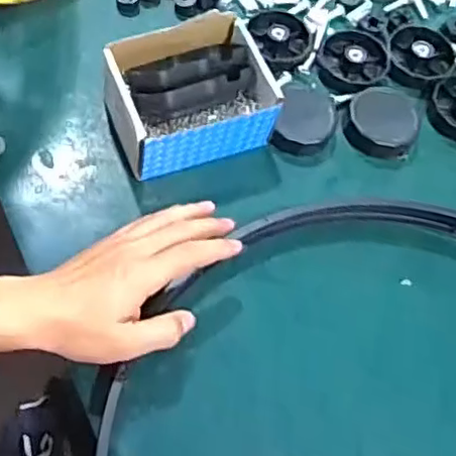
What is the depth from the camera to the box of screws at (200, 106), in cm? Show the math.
Edges: (107, 119), (270, 69)
True size across the line of sight ~ 15.6 cm
Size in the image = sqrt((270 - 107)**2 + (119 - 69)**2) = 170 px
Focal length ~ 630 px
Depth = focal length * true size / size in the image = 630 * 15.6 / 170 = 57.8 cm
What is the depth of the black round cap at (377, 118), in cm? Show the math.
Edges: (344, 123), (420, 123)
True size across the line of sight ~ 7.3 cm
Size in the image = 420 - 344 = 76 px
Depth = focal length * true size / size in the image = 630 * 7.3 / 76 = 60.5 cm
